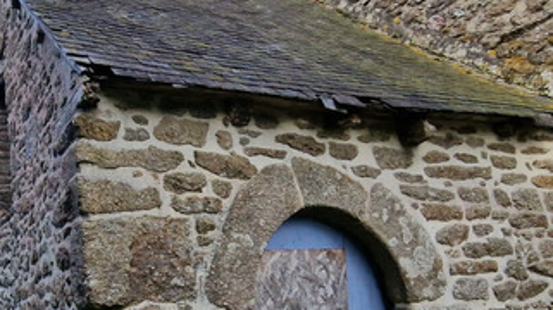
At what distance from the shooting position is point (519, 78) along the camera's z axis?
6349 mm

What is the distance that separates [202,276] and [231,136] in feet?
2.93

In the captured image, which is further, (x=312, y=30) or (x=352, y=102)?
(x=312, y=30)

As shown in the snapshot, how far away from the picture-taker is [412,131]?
4.37m

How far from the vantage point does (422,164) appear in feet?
14.7

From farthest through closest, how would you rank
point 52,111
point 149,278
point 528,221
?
1. point 528,221
2. point 52,111
3. point 149,278

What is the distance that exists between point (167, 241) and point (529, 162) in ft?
10.6

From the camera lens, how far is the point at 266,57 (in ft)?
15.1

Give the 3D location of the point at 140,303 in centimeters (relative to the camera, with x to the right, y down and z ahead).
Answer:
(-74, 81, 306)

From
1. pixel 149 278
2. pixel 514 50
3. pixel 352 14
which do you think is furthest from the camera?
pixel 352 14

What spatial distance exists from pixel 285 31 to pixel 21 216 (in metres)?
3.04

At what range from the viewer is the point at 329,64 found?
499 centimetres

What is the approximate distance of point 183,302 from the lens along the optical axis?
3.21m

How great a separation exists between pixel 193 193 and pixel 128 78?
2.51 feet

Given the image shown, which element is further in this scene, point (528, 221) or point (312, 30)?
point (312, 30)

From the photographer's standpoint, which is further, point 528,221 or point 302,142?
point 528,221

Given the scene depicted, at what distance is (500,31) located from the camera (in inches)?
260

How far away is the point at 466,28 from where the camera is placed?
6.92 meters

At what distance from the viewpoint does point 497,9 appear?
6692mm

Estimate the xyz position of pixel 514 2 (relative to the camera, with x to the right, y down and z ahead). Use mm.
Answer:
(2232, -1443, 6576)

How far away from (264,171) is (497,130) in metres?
2.16

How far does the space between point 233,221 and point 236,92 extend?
758 mm

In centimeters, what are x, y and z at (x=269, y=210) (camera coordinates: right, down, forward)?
(-6, 35, 366)
